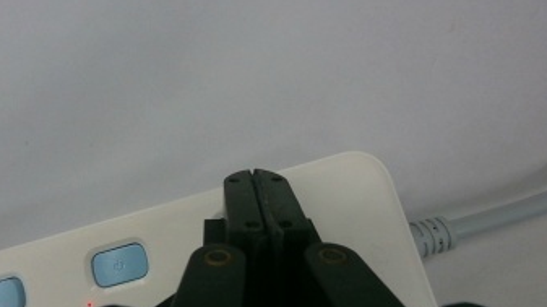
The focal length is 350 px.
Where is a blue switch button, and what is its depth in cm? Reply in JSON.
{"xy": [119, 263], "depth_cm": 11.4}
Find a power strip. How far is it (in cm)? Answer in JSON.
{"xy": [341, 185], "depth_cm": 11.5}
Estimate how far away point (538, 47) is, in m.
0.152
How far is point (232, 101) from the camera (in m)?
0.153
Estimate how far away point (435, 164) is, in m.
0.146
